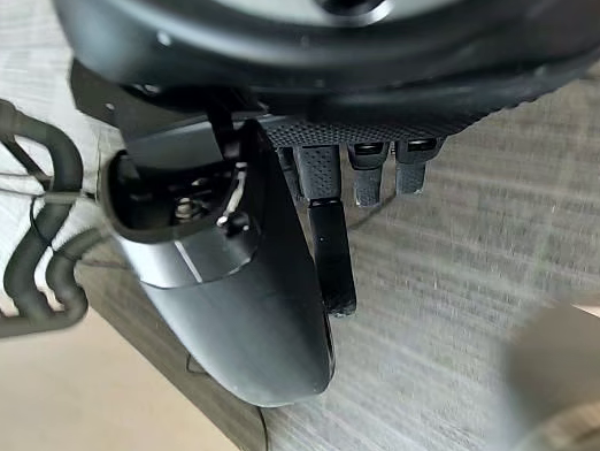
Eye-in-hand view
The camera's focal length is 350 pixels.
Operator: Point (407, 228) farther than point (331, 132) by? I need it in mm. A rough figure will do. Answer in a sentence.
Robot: Point (407, 228) is more remote from the camera than point (331, 132) by 534 mm.
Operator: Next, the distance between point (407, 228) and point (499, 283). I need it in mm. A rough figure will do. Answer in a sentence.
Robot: A straight line from point (407, 228) to point (499, 283) would be 172 mm long.
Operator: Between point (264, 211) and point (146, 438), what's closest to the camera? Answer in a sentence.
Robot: The nearer to the camera, of point (264, 211) and point (146, 438), is point (264, 211).
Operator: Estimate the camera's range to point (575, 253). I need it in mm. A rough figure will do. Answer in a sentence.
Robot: The depth at point (575, 253) is 475 mm.
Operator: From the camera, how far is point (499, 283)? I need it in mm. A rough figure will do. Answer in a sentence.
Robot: From where the picture was taken, point (499, 283) is about 527 mm away.
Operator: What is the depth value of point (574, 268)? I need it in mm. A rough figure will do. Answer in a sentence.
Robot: From the viewpoint of this photo, point (574, 268) is 474 mm away.
